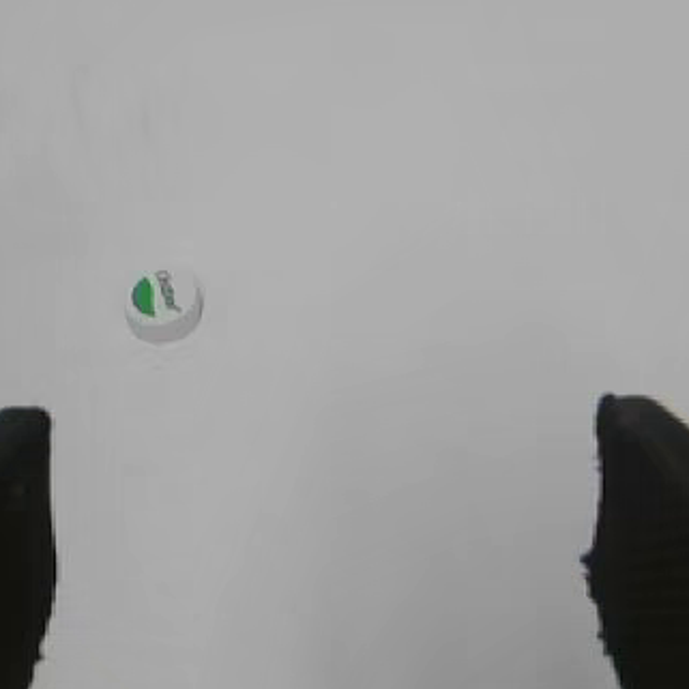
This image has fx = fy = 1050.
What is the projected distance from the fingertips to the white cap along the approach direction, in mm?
282
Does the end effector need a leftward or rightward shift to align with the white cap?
left
